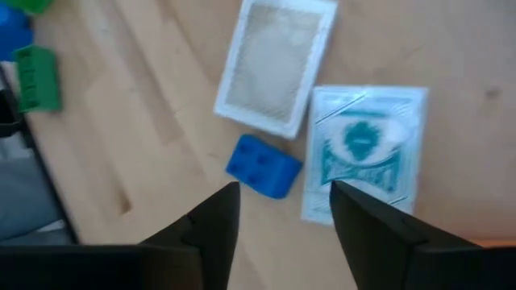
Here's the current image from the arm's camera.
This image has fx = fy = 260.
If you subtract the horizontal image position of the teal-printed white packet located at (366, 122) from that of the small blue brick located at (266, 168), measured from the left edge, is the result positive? no
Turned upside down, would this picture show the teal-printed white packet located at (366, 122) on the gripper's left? yes
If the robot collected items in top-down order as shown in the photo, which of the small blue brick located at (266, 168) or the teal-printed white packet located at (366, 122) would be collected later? the small blue brick
